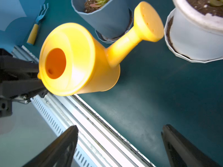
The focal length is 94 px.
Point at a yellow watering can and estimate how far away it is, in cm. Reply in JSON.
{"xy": [78, 60], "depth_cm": 11.6}
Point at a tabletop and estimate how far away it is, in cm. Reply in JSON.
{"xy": [187, 101], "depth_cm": 22.5}
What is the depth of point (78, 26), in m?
0.12
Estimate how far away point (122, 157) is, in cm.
24.9
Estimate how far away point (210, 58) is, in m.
0.21
